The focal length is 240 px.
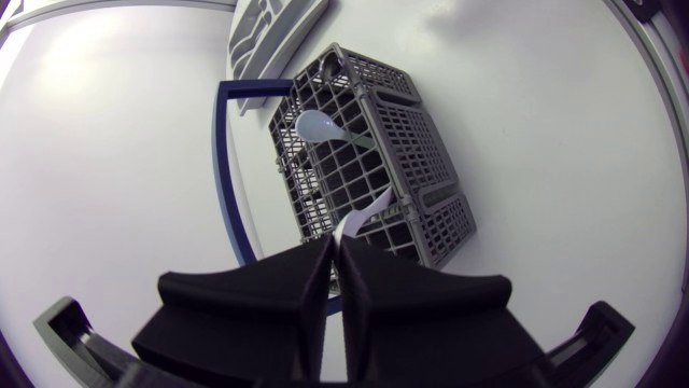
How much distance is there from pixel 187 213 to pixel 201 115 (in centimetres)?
35.4

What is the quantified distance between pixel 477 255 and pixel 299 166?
218 mm

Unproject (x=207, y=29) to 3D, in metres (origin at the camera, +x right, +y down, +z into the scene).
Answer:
(-0.615, -0.707, 0.910)

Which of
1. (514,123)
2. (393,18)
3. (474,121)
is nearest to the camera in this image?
(514,123)

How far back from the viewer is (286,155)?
25.4 cm

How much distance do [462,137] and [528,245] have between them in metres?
0.14

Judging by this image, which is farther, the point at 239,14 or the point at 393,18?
the point at 239,14

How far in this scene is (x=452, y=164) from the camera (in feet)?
0.80

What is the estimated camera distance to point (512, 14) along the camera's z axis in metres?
0.16

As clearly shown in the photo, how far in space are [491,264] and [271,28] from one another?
55.0 cm

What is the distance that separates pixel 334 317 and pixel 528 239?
0.40 meters

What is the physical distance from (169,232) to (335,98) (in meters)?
0.62

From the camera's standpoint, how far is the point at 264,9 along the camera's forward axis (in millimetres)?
482

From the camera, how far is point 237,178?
740mm

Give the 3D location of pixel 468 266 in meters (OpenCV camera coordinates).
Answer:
(0.155, 0.105, 0.236)

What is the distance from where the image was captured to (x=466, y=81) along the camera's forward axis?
21.9cm

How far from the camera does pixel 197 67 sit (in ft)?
2.65

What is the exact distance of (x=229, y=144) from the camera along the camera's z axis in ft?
2.54

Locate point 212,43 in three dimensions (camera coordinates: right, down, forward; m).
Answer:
(-0.556, -0.603, 0.898)

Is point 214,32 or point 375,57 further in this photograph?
point 214,32

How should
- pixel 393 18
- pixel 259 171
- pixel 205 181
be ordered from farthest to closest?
1. pixel 205 181
2. pixel 259 171
3. pixel 393 18

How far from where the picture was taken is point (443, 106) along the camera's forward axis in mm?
246

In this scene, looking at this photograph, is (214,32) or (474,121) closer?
(474,121)
